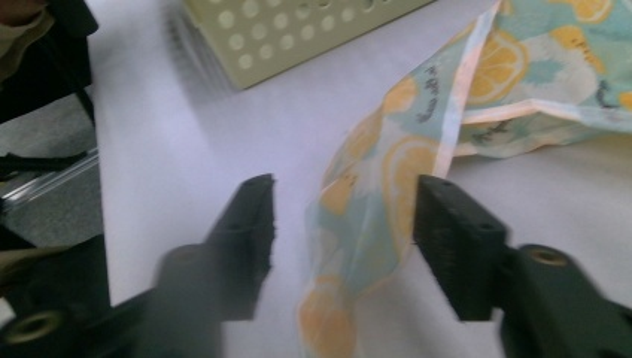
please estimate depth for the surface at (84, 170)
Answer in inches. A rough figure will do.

43 in.

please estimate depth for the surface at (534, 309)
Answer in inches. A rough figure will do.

2 in.

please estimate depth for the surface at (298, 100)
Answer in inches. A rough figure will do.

8 in.

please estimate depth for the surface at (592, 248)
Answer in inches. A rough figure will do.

5 in.

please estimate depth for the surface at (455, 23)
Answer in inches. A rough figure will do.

8 in.

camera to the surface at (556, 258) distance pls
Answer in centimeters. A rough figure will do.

6 cm.

